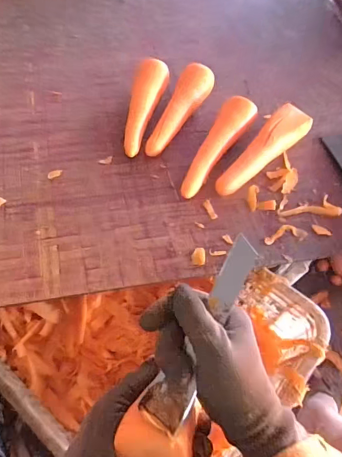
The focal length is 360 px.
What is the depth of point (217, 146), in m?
0.505
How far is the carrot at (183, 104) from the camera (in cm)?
56.2
